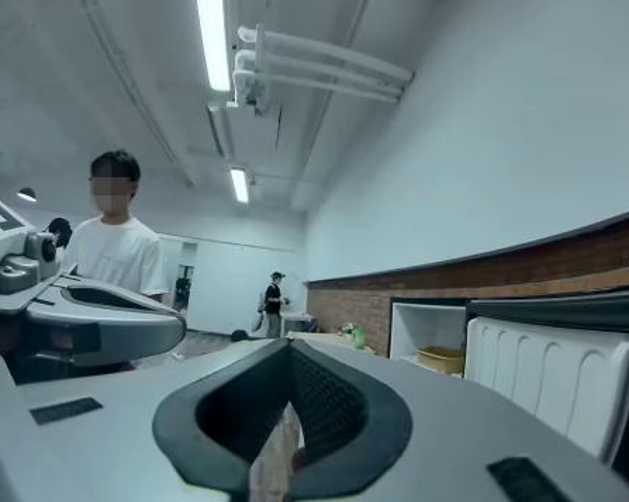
Which sits closer to the camera, the spot at pixel 276,86 or the spot at pixel 183,123, in this frame?
Answer:
The spot at pixel 276,86
Which sits closer to the camera, the spot at pixel 170,93 or the spot at pixel 439,367, in this frame?
Answer:
The spot at pixel 439,367
Which sits closer to the camera, the spot at pixel 259,246 or the spot at pixel 237,336, in this frame?
Answer:
The spot at pixel 237,336
Depth to the spot at pixel 328,243, please. (Unit: m)
Answer:
Approx. 3.15 m
Between the spot at pixel 439,367 and the spot at pixel 259,246, how far is it? (Unit: m)
Answer:
Approx. 4.44 m
